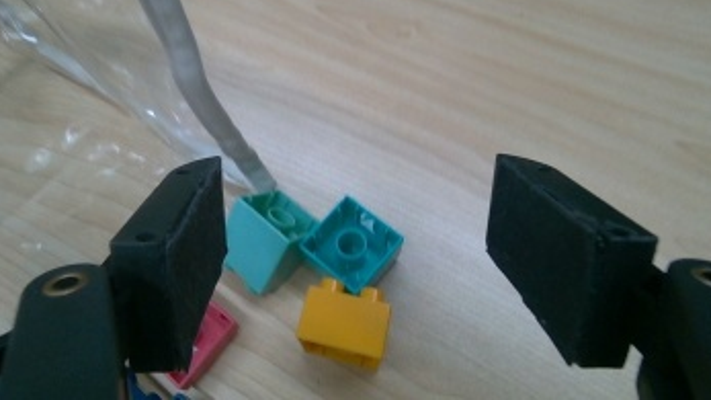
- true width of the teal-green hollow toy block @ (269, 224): 41 millimetres
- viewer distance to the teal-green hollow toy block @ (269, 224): 182 millimetres
